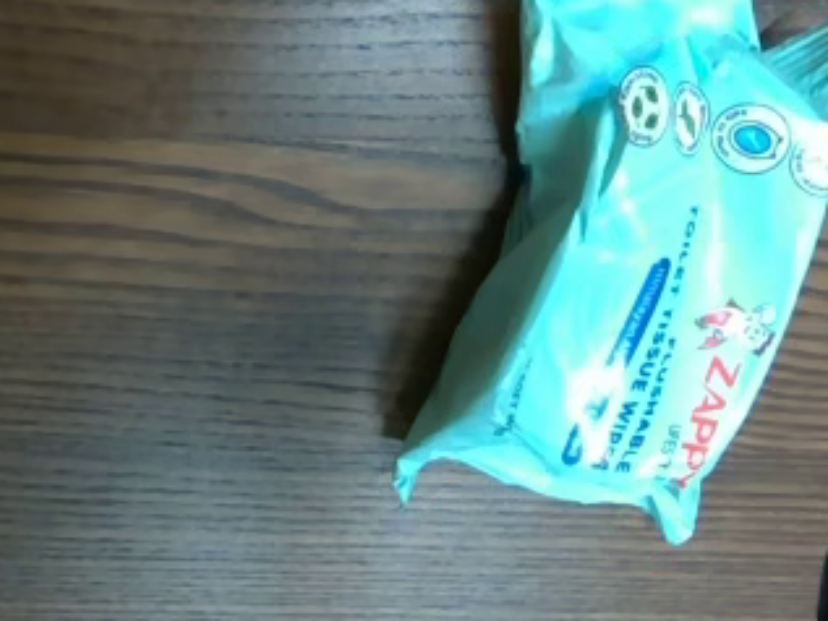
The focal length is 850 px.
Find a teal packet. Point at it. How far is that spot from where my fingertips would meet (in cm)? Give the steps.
Where the fingertips would meet: pixel (353, 555), depth ≈ 9.5 cm
Teal packet: pixel (690, 134), depth ≈ 15.9 cm
Ahead = object depth − fingertip depth = 15.9 − 9.5 = 6.4 cm
Right of the fingertips ≈ 6.3 cm
Down from the fingertips ≈ -5.7 cm
Distance = √(ahead² + right² + down²) = √(6.4² + 6.3² + (-5.7)²) = 10.6 cm
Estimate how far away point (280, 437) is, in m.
0.21
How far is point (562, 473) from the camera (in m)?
0.18
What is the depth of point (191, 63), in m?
0.18
